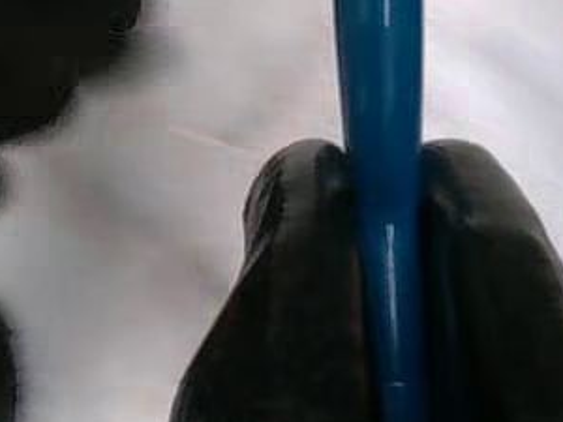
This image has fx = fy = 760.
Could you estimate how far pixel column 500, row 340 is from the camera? 6.2 centimeters
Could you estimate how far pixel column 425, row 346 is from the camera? 7.0 centimeters
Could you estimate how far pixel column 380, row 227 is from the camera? 7.6 centimeters
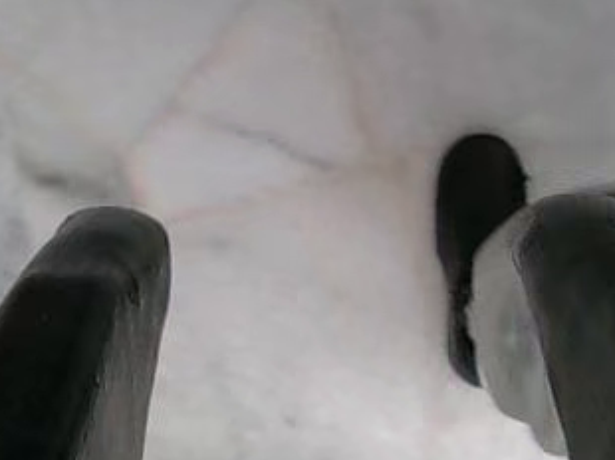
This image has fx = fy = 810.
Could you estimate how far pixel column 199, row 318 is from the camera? 65.0 centimeters
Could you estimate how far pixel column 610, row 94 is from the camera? 60.3 centimeters
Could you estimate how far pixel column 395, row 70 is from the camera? 61.5 centimeters
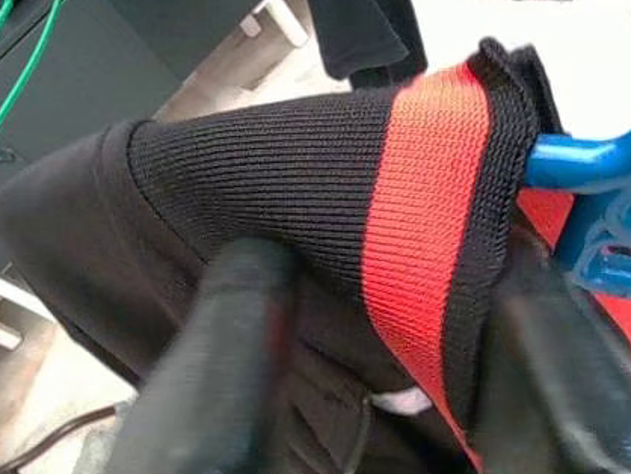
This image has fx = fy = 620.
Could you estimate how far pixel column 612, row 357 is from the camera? 6.3 centimeters
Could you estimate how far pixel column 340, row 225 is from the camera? 8.5 centimeters
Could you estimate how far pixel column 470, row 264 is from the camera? 7.6 centimeters
